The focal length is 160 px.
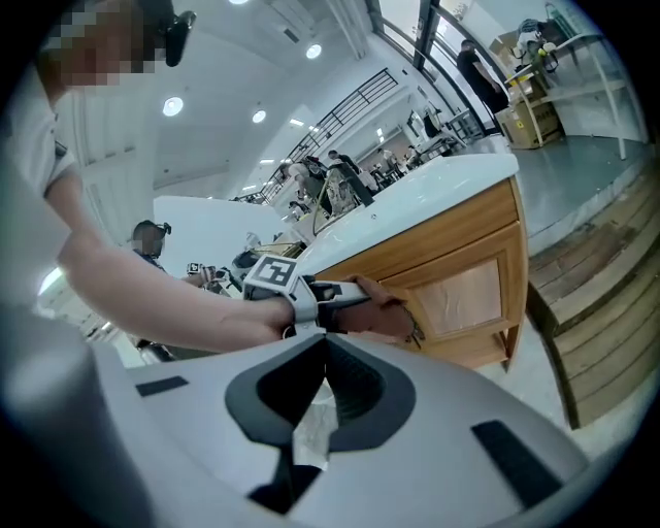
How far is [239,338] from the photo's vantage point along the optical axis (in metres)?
0.15

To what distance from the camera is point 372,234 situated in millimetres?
253

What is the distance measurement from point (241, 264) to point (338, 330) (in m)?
3.17

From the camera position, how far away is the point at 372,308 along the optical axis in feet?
0.77

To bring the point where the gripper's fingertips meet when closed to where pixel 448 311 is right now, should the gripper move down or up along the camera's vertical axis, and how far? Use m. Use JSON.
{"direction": "down", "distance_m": 0.061}

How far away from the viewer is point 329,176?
786 millimetres

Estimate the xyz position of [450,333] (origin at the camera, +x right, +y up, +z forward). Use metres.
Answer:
(0.308, -0.183, 0.313)

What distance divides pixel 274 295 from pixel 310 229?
5.265ft

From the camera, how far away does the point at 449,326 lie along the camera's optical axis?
1.007ft

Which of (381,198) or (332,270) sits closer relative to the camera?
(332,270)

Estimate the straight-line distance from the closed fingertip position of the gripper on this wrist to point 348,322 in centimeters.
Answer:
13.9

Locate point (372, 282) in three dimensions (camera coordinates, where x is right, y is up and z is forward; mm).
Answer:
(72, -34, 245)

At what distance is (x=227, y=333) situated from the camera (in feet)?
0.50

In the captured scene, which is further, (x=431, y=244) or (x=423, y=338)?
(x=423, y=338)

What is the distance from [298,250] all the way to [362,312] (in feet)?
4.70

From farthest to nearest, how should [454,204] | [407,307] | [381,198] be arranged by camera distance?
[381,198] > [407,307] > [454,204]

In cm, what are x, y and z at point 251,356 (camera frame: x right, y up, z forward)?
(-3.9, -4.8, 6.6)

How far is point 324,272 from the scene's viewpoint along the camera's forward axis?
33.9cm

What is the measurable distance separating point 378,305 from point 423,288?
0.12m

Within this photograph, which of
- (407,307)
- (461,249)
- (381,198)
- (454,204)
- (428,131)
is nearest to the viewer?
(454,204)

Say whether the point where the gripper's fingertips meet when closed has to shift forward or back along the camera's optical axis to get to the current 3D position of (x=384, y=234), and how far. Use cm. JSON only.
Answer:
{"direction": "forward", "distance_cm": 13.9}

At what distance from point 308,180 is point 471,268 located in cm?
197.7

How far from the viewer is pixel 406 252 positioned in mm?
250

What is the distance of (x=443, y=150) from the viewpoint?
112.36 inches

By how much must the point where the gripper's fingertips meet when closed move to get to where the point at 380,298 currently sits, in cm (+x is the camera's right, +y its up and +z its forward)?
(8.6, -0.4, 12.1)

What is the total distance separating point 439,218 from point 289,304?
24.8 cm
